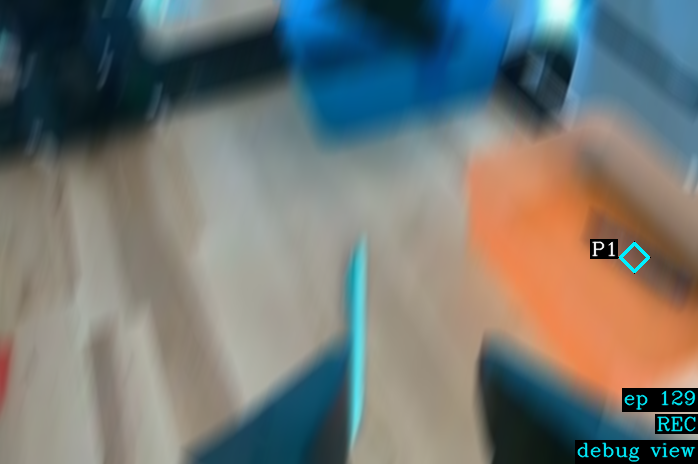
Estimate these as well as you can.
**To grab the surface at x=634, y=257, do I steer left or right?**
right

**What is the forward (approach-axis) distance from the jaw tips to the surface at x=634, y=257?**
Looks like 25.5 centimetres.

